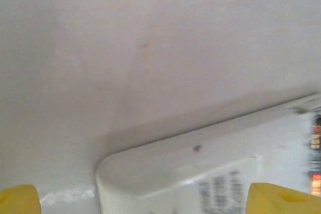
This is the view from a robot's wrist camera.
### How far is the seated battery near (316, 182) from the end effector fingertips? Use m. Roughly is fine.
0.11

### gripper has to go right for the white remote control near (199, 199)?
yes

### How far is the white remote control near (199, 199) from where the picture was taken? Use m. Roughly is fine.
0.12

